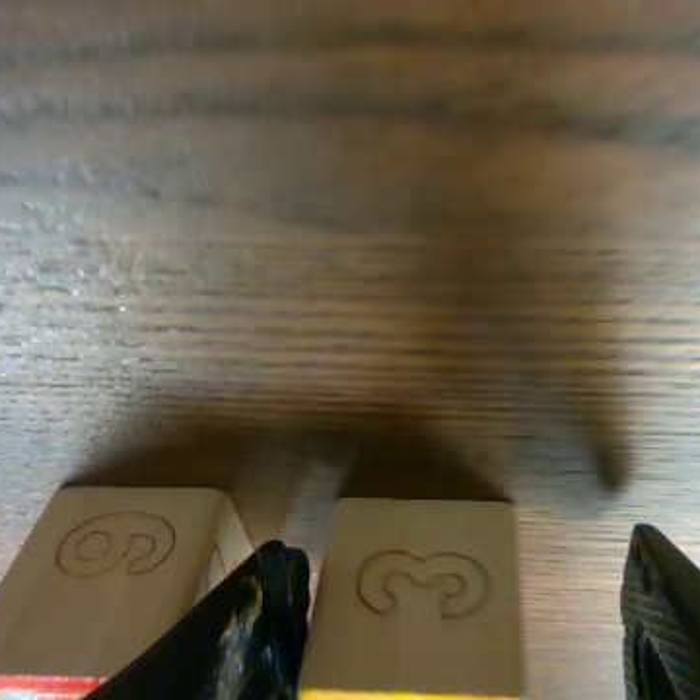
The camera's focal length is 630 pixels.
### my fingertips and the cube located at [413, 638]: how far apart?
0.5 inches

